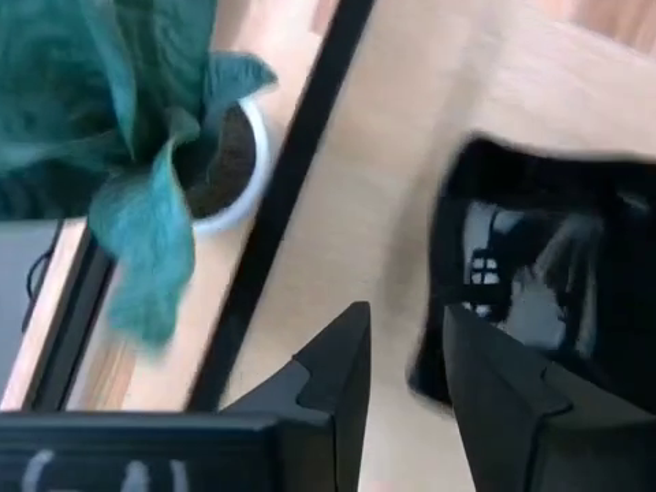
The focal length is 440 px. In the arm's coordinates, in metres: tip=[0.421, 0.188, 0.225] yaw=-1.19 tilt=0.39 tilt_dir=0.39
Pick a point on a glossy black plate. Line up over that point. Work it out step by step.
Glossy black plate: pixel (577, 286)
Spot straight below the gripper: (402, 305)
Error right in the picture ≈ 0.059 m
Error up in the picture ≈ 0.008 m
Picture right, in the arm's axes = (cos(yaw), sin(yaw)) = (cos(-1.19), sin(-1.19)) = (0.372, -0.928)
Picture up, in the arm's axes = (-sin(yaw), cos(yaw)) = (0.928, 0.372)
Move = error right * picture right + error up * picture up = 0.059 * (0.372, -0.928) + 0.008 * (0.928, 0.372) = (0.029, -0.052) m
Target = tip + move = (0.421, 0.188) + (0.029, -0.052) = (0.450, 0.136) m
Distance to move = sqrt(0.029^2 + (-0.052)^2) = 0.060 m
Lined up before the move (within 0.02 m)? 0.060 >= 0.02, so no
